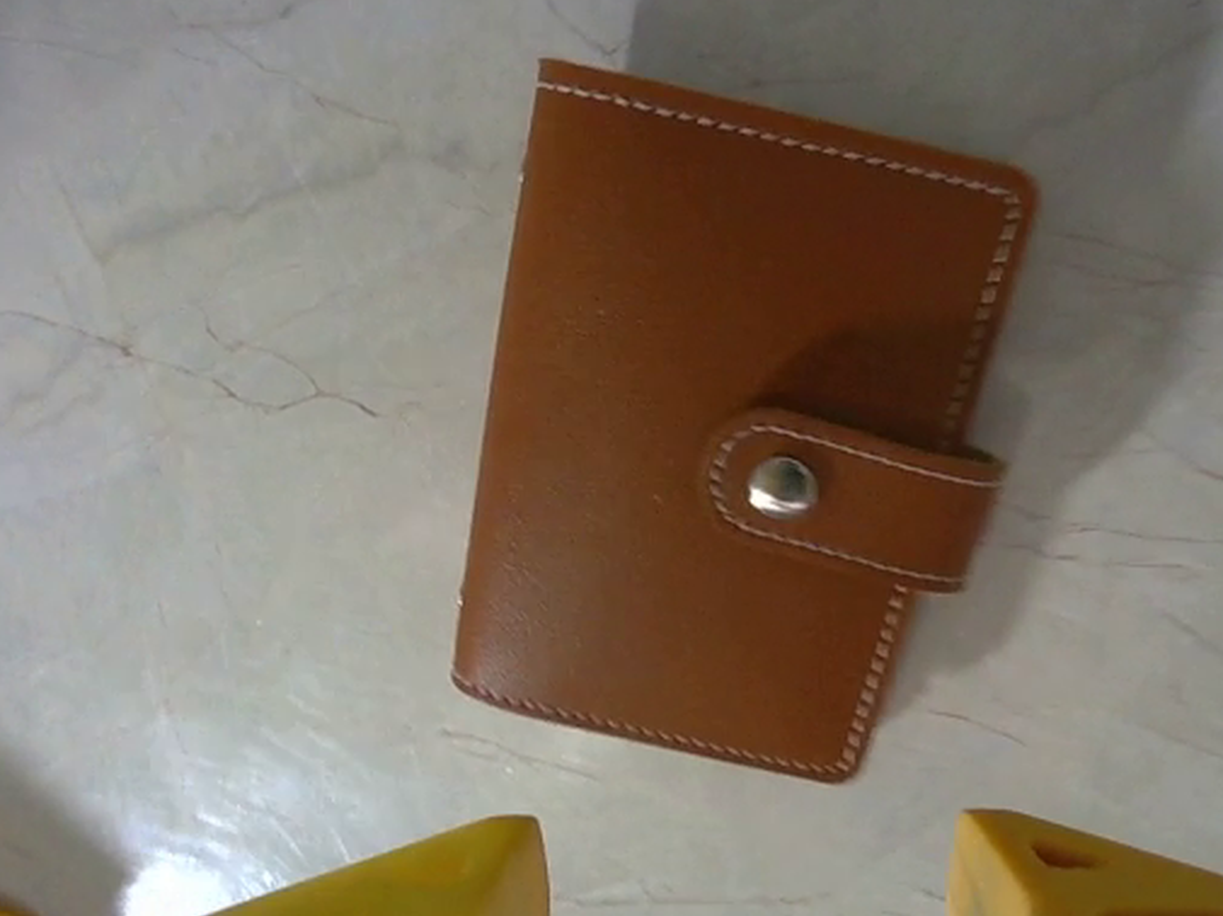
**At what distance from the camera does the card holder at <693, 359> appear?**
14.4 cm

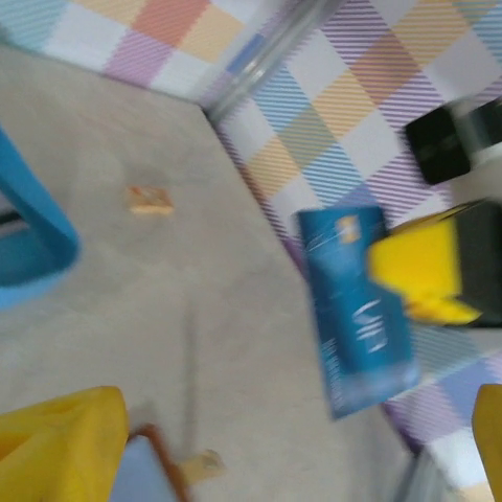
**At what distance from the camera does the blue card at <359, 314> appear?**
17.6 cm

